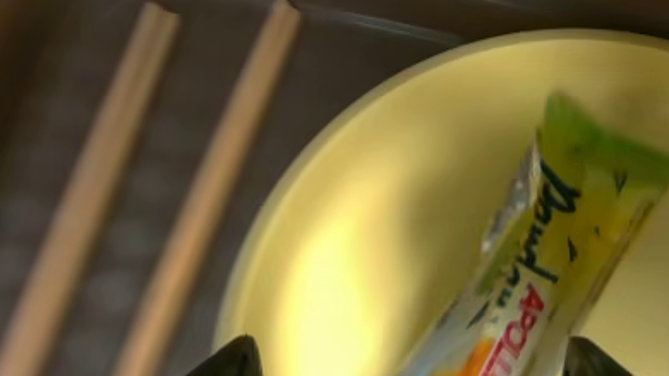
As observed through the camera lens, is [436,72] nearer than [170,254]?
Yes

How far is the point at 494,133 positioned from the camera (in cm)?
15.9

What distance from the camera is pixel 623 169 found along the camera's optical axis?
0.495ft

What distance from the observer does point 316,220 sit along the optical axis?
0.529 ft

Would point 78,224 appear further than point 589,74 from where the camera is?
Yes

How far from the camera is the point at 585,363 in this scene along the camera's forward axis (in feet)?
0.28

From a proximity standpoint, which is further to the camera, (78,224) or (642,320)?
(78,224)

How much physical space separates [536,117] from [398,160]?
0.04 meters

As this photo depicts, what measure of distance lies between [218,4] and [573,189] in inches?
5.05

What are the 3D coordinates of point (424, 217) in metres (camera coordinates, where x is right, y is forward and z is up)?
(0.027, 0.162, -0.009)

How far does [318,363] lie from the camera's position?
0.529 feet

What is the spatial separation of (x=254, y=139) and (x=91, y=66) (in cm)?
6.2

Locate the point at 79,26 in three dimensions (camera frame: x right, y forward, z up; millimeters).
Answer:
(-85, 198, 54)

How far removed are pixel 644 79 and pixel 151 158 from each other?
0.15 m

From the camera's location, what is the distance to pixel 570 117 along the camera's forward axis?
0.15m

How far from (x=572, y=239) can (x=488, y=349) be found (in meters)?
0.04

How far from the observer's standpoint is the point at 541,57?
15.1 cm

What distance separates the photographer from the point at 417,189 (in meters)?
0.16

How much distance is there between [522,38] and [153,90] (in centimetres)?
11.8

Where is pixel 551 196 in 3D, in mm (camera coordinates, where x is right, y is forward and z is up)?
(61, 150, -2)

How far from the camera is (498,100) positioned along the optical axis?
155 millimetres
